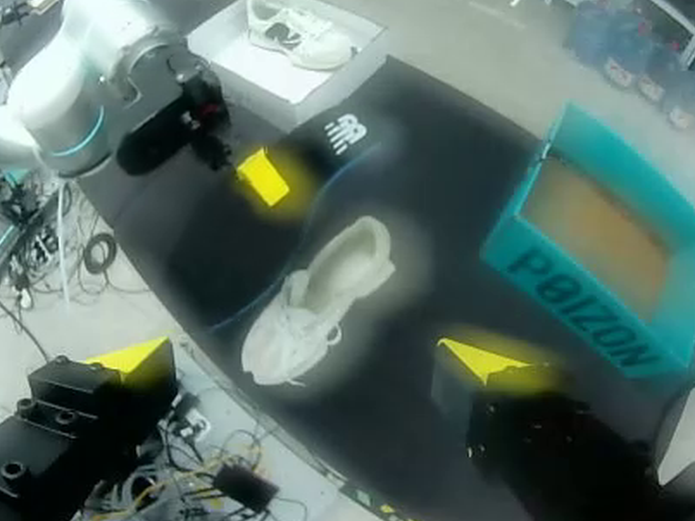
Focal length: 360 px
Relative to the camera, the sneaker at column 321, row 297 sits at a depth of 50.5 centimetres.
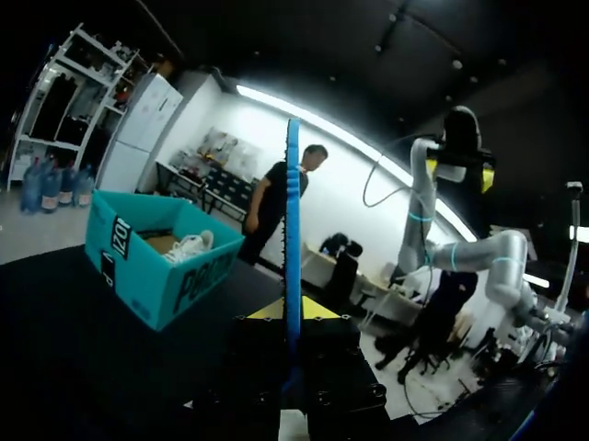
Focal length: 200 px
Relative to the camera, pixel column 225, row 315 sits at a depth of 43.2 centimetres.
